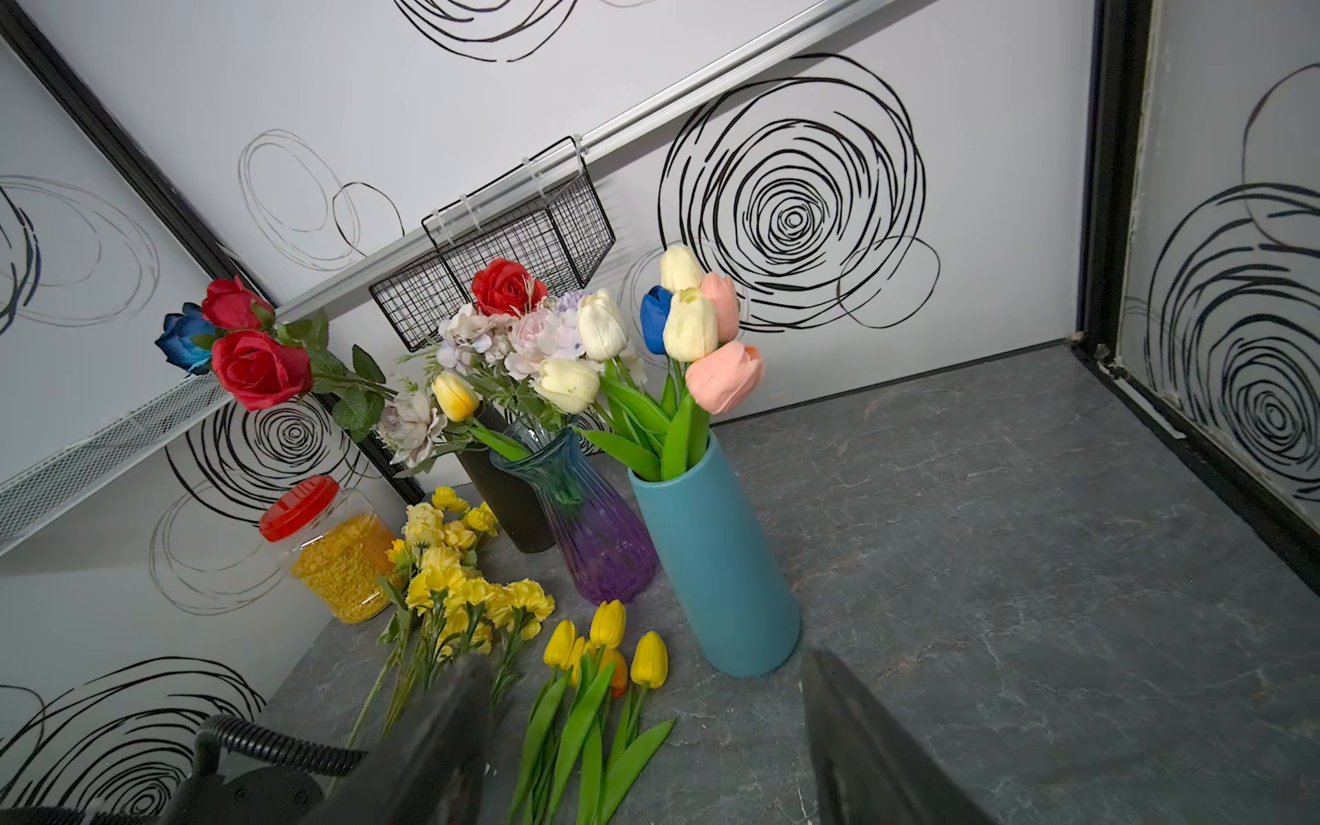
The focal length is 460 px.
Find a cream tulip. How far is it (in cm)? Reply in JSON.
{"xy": [680, 267], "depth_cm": 32.4}
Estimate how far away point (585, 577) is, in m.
0.525
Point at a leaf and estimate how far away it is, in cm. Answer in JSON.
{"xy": [364, 365], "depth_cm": 47.7}
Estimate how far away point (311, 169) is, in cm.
69.2
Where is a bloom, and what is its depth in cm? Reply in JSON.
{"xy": [726, 373], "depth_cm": 26.5}
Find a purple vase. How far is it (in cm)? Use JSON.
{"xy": [602, 537], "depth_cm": 50.3}
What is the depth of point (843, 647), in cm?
40.3
